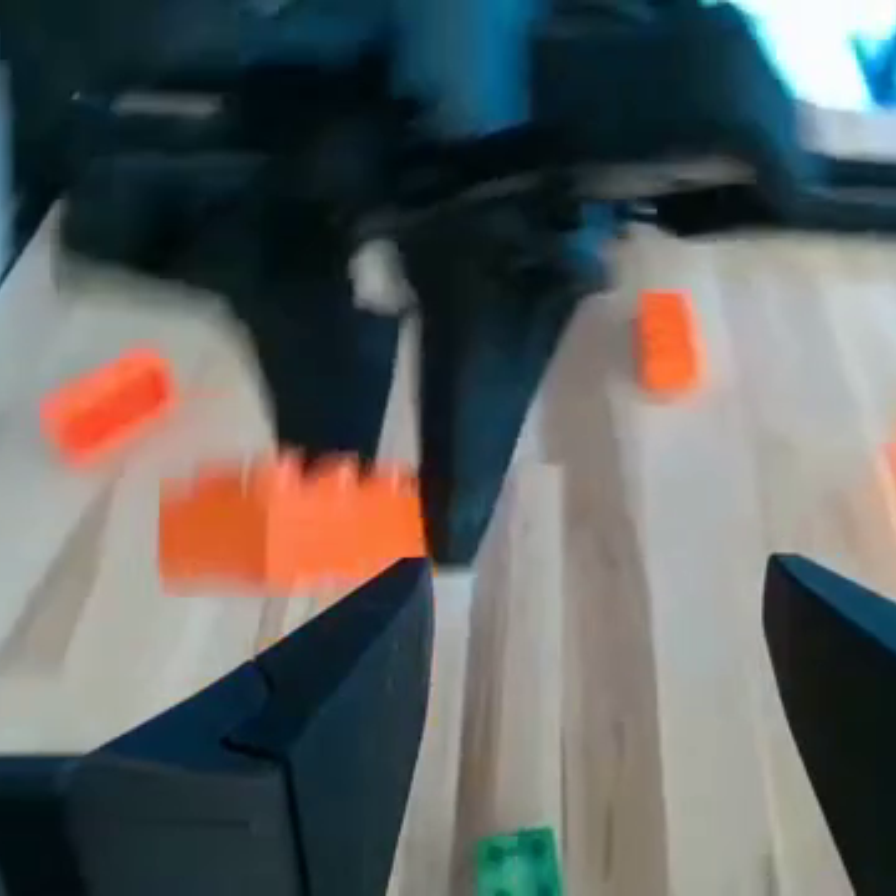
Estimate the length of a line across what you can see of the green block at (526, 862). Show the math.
Actual span: about 3.1 cm
Edges: (476, 862), (558, 862)
Apparent span = 558 - 476 = 82 px
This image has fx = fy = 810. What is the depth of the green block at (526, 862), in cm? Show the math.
Distance from the camera = focal length * actual span / apparent span = 810 * 3.1 / 82 = 30.6 cm
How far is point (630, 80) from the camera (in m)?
0.154
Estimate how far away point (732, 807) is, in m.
0.337
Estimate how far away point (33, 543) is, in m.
0.395
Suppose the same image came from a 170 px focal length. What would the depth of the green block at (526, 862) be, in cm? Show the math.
Distance from the camera = focal length * actual span / apparent span = 170 * 3.1 / 82 = 6.4 cm
